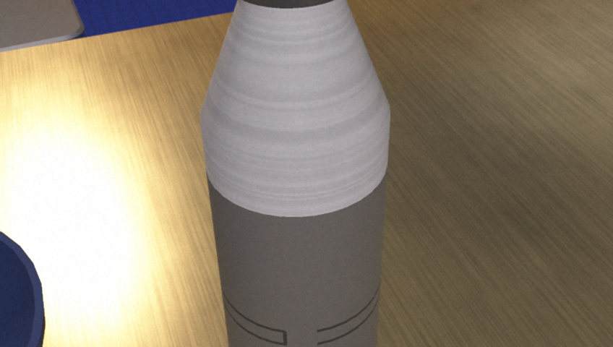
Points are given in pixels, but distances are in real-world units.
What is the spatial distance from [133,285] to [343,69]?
6.54 inches

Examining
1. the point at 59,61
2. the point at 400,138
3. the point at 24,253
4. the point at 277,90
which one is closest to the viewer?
the point at 277,90

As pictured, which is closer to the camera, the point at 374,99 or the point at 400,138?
the point at 374,99

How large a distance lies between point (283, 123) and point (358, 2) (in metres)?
0.359

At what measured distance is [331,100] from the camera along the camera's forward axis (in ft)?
0.576

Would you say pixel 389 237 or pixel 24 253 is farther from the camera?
pixel 389 237

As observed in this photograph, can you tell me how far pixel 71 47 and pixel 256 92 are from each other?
1.088 feet

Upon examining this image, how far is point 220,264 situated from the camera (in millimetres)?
220

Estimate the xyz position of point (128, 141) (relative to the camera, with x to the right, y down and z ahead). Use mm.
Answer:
(-94, -17, 385)

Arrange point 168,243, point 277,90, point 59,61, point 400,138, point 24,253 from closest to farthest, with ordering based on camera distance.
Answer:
point 277,90, point 24,253, point 168,243, point 400,138, point 59,61

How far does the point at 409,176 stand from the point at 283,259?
171mm

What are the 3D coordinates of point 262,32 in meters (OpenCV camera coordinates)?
(-0.010, -0.033, 0.171)

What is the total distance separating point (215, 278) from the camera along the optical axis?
0.305 metres

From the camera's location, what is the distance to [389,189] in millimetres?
349

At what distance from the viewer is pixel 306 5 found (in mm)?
164

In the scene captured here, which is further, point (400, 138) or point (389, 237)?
point (400, 138)

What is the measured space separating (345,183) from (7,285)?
0.512 feet

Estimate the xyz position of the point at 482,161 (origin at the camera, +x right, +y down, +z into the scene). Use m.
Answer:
(0.088, -0.006, 0.366)

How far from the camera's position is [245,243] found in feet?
0.653

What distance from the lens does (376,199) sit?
200 mm

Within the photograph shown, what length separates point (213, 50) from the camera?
1.519 feet

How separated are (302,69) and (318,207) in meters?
0.037

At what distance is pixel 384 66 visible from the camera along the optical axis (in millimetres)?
442
